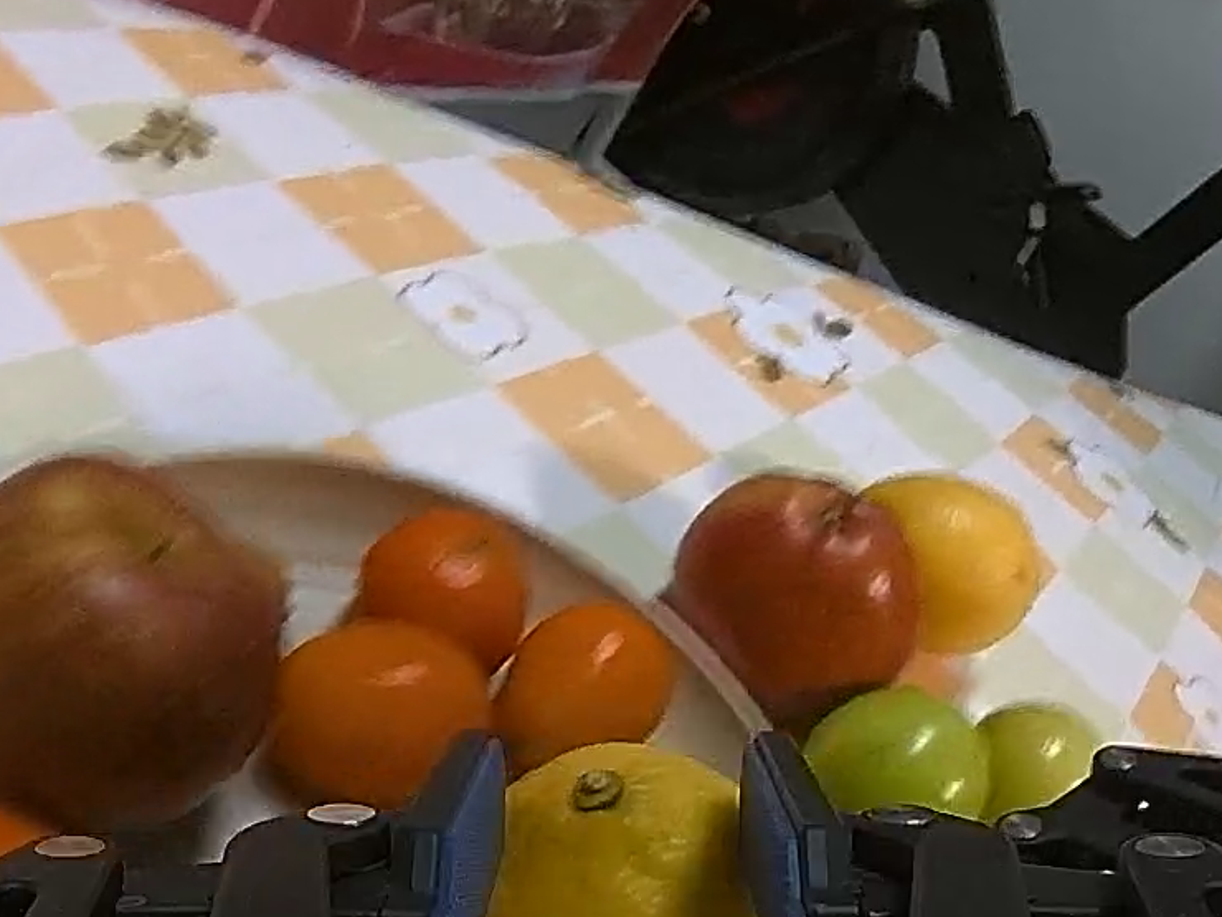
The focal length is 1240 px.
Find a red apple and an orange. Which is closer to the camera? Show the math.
Red apple: pixel (791, 574), depth ≈ 30.1 cm
Orange: pixel (590, 678), depth ≈ 25.9 cm
Compare the depths: 25.9 < 30.1
Closer to the camera: orange
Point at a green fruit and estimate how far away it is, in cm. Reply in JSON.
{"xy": [892, 744], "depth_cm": 28.3}
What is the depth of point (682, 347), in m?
0.45
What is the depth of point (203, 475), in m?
0.26
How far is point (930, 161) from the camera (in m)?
1.37
